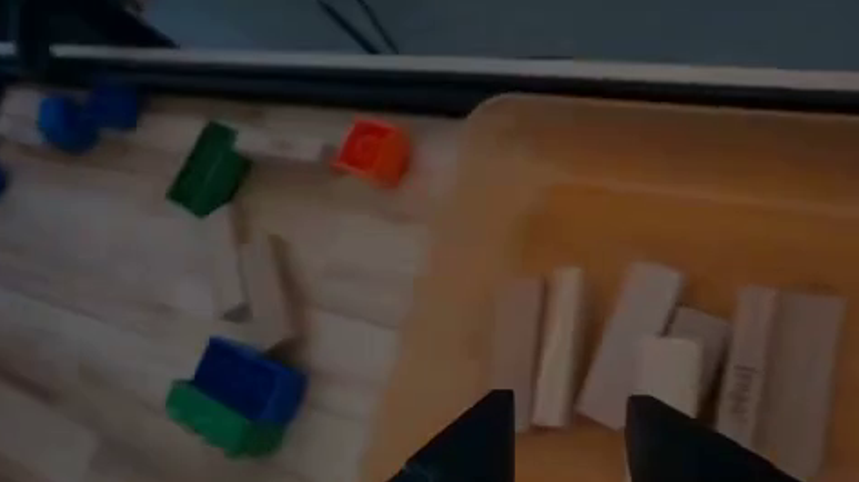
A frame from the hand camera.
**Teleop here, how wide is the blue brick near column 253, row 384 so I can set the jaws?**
1.3 inches.

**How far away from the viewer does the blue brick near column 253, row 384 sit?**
12.9 inches.

